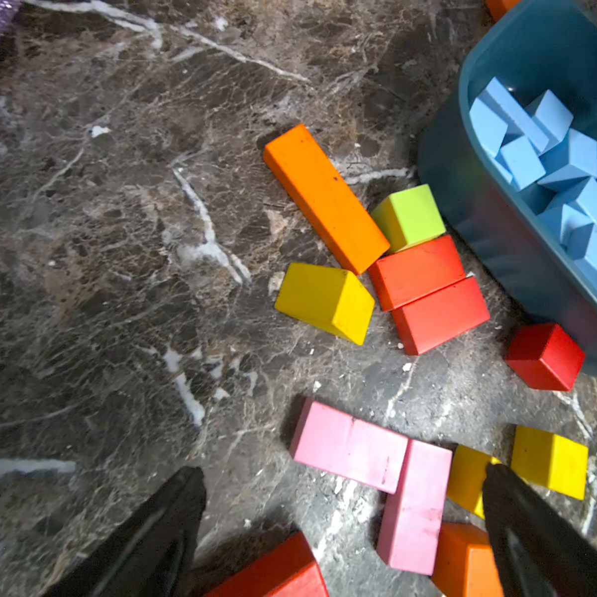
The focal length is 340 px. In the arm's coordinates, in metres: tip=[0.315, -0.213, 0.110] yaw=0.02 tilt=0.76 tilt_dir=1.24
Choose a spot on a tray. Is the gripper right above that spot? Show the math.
Tray: pixel (489, 232)
Where the gripper would land: (284, 430)
Offset right in the image: about 0.116 m
Offset up in the image: about 0.106 m
Image right, in the arm's axes = (cos(yaw), sin(yaw)) = (cos(0.02), sin(0.02)) = (1.000, 0.020)
Image up, in the arm's axes = (-sin(yaw), cos(yaw)) = (-0.020, 1.000)
Move = offset right * image right + offset up * image up = 0.116 * (1.000, 0.020) + 0.106 * (-0.020, 1.000) = (0.114, 0.108) m
Goal = tip + move = (0.315, -0.213) + (0.114, 0.108) = (0.429, -0.105) m
Length of the move = sqrt(0.114^2 + 0.108^2) = 0.157 m
Lined up (within 0.02 m)? 0.157 >= 0.02, so no
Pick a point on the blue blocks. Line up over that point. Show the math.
Blue blocks: pixel (582, 207)
Where the gripper would land: (284, 430)
Offset right in the image: about 0.192 m
Offset up in the image: about 0.129 m
Image right, in the arm's axes = (cos(yaw), sin(yaw)) = (cos(0.02), sin(0.02)) = (1.000, 0.020)
Image up, in the arm's axes = (-sin(yaw), cos(yaw)) = (-0.020, 1.000)
Move = offset right * image right + offset up * image up = 0.192 * (1.000, 0.020) + 0.129 * (-0.020, 1.000) = (0.189, 0.133) m
Goal = tip + move = (0.315, -0.213) + (0.189, 0.133) = (0.504, -0.080) m
Length of the move = sqrt(0.189^2 + 0.133^2) = 0.231 m
Lined up already (within 0.02 m)? 0.231 >= 0.02, so no
